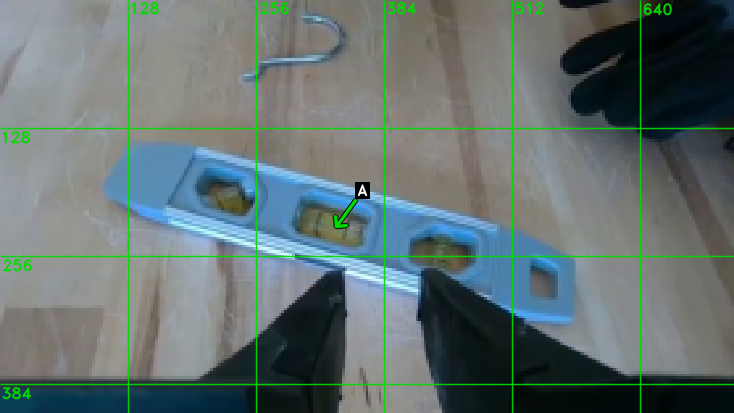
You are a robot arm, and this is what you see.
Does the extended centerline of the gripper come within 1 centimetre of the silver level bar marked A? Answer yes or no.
No
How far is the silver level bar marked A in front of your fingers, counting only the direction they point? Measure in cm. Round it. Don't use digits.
Nine centimetres
